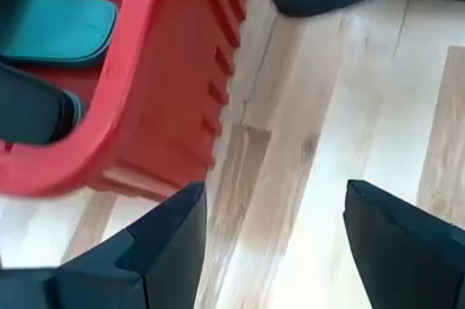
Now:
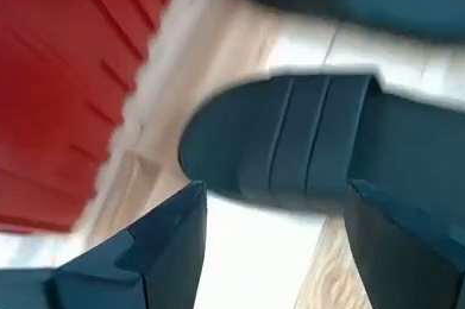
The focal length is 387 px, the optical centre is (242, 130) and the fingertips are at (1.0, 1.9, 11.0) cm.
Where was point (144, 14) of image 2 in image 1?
[236, 4]
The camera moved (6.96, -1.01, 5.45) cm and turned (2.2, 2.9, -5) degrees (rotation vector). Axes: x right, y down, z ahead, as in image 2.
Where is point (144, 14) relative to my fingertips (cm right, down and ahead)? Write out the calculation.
Same point in image 1: (236, 4)
Lens distortion: small
Corrected for the turn = (236, 4) rotated by (-2.2, -2.9, 5) degrees = (227, 19)
Parallax in x = 227 - 144 = 83 px
Pixels from centre = 227 - 242 = -15 px
Depth = (focal length * move right - pixels from centre * move ahead) / parallax = (387 * 6.96 - (-15) * 5.45) / 83 = (2693.52 - (-81.75)) / 83 = 2775.27 / 83 = 33.4 cm
Right of the camera: about -8.6 cm
Down from the camera: about -10.1 cm
From the fingertips = (right, down, depth) - fingertips = (-8.6, -10.1, 33.4) - (1.0, 1.9, 11.0) = (-9.6, -12.0, 22.4) cm
If I closed now, would that point be between the fingertips? no
